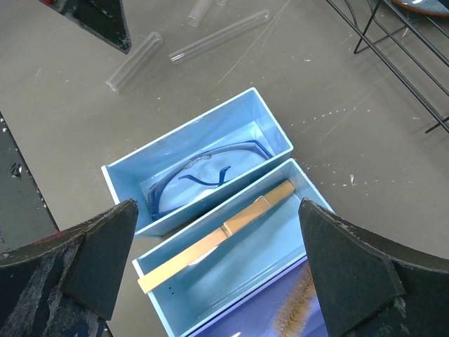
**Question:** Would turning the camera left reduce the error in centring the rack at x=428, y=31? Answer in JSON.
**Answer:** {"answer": "no"}

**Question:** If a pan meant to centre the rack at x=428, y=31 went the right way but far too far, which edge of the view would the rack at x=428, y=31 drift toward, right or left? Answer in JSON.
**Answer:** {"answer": "left"}

